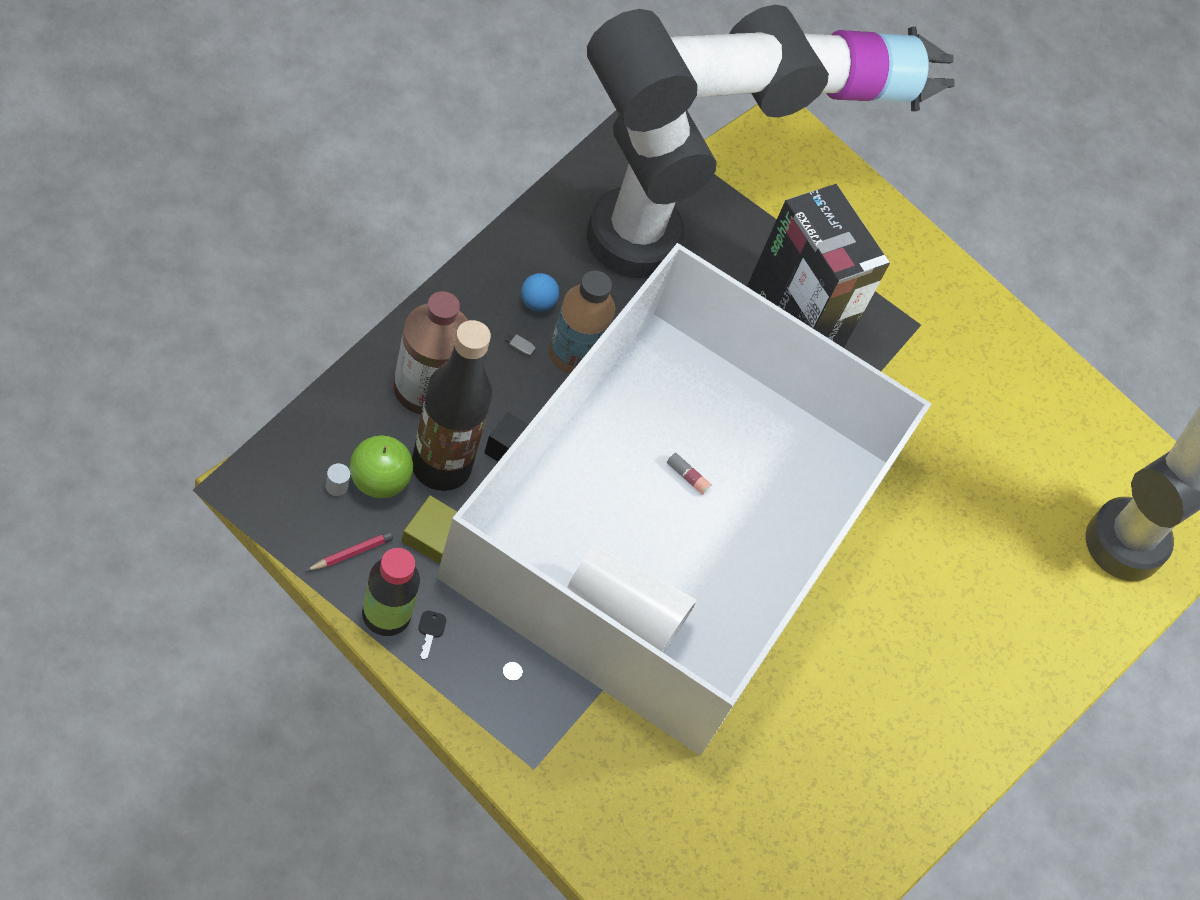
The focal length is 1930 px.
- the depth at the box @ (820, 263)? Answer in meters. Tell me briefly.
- I'd say 1.92 meters.
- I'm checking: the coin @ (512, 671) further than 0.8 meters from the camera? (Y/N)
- Y.
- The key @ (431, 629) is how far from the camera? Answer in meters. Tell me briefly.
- I'd estimate 1.80 meters.
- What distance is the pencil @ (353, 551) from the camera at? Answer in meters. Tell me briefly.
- Roughly 1.82 meters from the viewpoint.
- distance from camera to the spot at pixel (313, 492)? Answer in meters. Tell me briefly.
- 1.85 meters, roughly.
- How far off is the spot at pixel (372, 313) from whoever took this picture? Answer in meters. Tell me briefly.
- Estimated at 3.08 meters.
